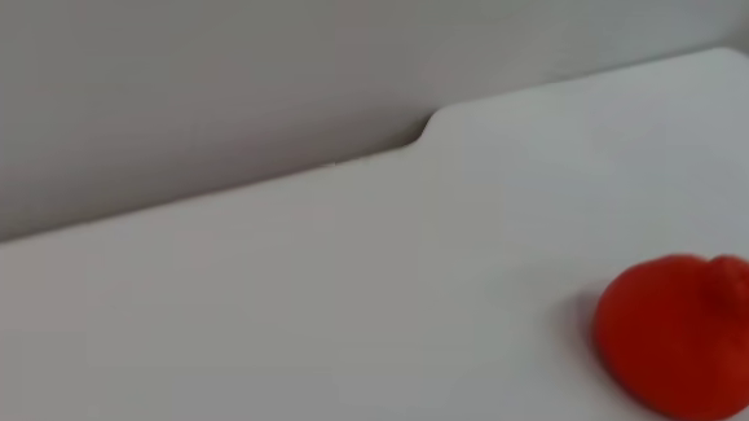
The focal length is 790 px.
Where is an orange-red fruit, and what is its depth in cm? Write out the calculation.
Position in the image: (673, 316)
Edges: (671, 255), (671, 416)
Apparent size = 416 - 255 = 161 px
Actual size ≈ 7.9 cm
Depth = focal length × actual size / apparent size = 790 × 7.9 / 161 = 38.8 cm
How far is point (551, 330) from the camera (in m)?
0.409
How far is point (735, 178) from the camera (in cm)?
57.1
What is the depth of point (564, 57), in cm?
54.3
